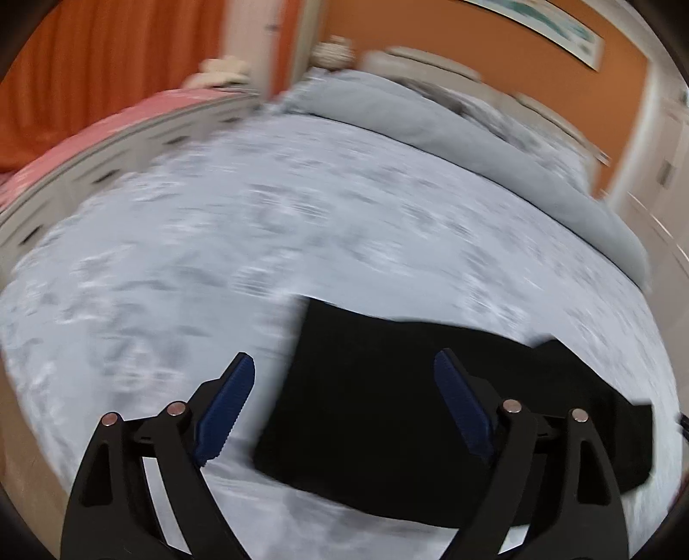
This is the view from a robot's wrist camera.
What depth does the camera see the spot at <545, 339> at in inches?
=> 11.8 in
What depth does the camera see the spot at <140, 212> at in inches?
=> 13.0 in
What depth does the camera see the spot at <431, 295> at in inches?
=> 12.6 in
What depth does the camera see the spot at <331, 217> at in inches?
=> 15.7 in
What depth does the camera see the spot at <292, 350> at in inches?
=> 9.3 in
